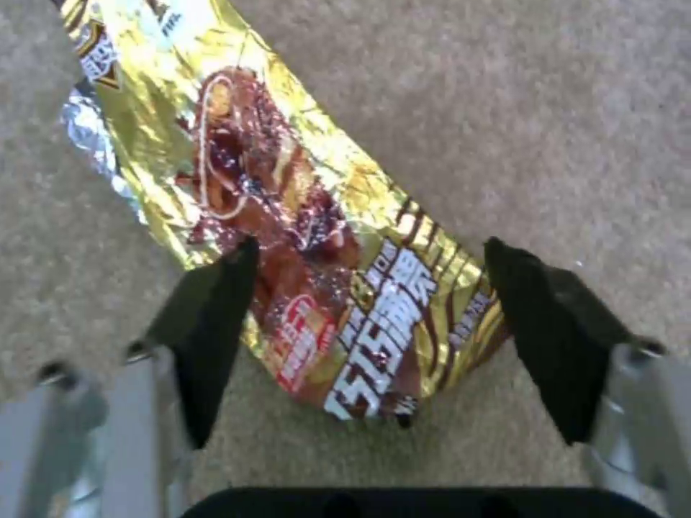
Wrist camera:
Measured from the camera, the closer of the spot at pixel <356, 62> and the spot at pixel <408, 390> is the spot at pixel <408, 390>.
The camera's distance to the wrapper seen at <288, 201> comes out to 5 in.
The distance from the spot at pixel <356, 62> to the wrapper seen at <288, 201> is 3 in.
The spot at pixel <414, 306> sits 5 in from the camera.
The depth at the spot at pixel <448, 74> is 7 in.
